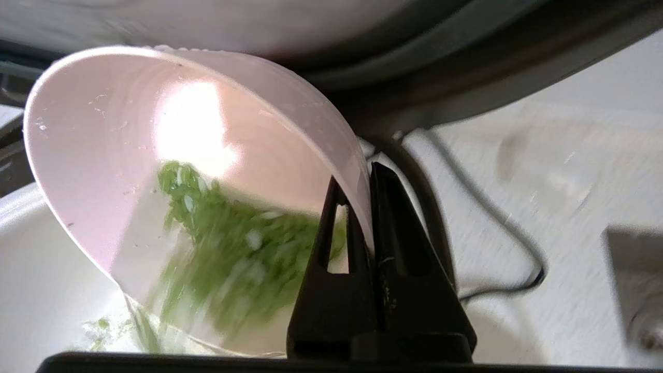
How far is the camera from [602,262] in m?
0.33

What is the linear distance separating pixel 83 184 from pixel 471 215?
326 millimetres

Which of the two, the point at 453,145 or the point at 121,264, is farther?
the point at 453,145

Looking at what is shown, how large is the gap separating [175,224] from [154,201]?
0.02 m

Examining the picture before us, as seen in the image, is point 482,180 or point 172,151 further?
point 482,180

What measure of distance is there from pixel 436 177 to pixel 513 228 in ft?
0.30

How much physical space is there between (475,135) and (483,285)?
0.540 ft

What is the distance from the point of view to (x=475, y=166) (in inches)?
14.45

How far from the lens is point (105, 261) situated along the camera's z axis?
16.5cm

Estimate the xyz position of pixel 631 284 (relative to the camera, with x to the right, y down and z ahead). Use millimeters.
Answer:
(295, 97, 327)

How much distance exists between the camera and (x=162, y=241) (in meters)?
0.18

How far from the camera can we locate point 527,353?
0.990 ft

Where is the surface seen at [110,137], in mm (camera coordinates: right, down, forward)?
(-104, -23, 154)

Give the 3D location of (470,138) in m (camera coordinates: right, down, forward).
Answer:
(0.156, -0.055, 0.379)

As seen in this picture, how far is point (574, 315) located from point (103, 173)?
0.40 m

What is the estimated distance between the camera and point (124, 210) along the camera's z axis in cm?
16.8

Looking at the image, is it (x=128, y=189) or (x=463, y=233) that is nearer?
(x=128, y=189)

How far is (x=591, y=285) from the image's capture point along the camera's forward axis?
325 mm

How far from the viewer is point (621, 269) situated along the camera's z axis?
1.089 feet

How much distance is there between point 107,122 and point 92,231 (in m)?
0.05

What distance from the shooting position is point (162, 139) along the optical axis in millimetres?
166
